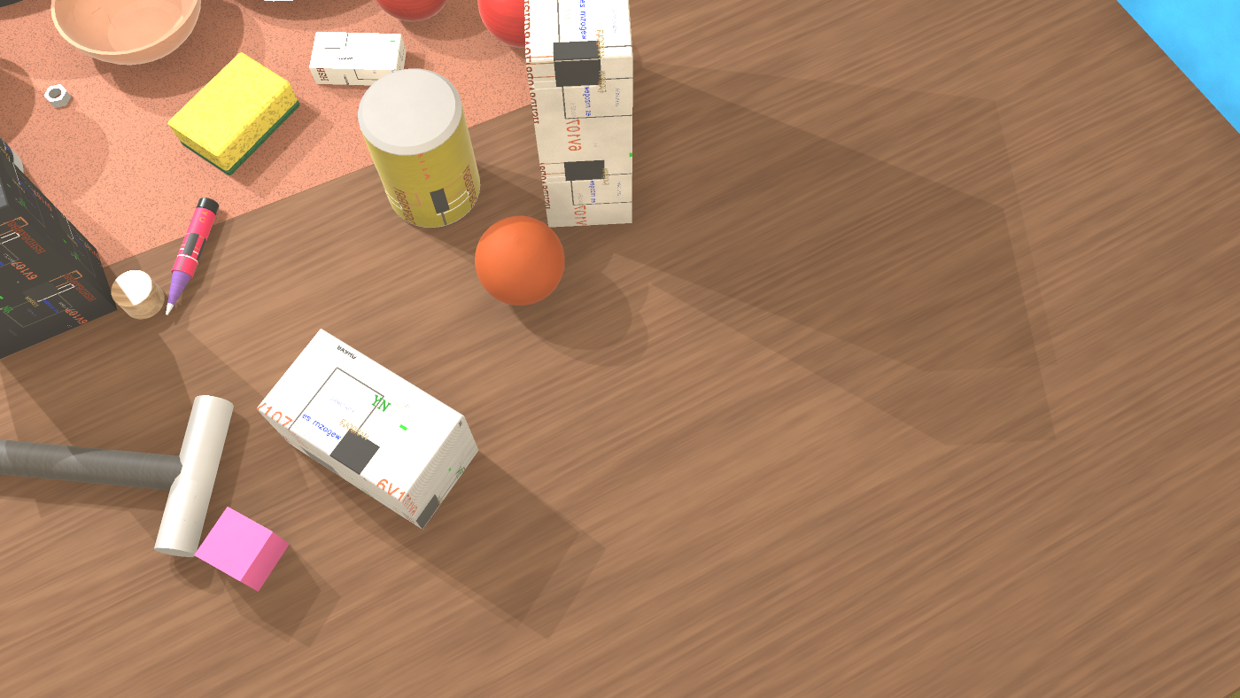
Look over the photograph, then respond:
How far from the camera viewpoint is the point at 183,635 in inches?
28.07

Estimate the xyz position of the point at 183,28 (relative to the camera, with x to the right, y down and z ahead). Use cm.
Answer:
(-35.7, -26.2, 86.5)

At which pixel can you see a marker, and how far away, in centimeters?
[191, 248], 81.3 centimeters

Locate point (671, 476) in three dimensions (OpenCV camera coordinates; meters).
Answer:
(0.037, 0.091, 0.754)

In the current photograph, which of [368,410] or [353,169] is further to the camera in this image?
[353,169]

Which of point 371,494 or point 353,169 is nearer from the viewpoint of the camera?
point 371,494

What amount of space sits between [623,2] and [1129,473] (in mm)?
482

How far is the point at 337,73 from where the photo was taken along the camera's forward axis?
2.875ft

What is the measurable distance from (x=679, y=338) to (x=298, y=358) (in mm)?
275

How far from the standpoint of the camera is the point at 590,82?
2.196 ft

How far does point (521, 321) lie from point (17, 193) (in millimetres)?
349

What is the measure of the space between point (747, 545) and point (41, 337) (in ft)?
1.794

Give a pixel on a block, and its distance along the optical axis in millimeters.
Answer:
(242,548), 698 millimeters

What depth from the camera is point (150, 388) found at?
784 mm

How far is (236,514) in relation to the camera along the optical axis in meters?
0.708

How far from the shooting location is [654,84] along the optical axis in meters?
0.888

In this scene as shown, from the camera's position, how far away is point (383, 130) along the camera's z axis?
741 mm

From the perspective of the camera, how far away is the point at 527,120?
0.875 metres
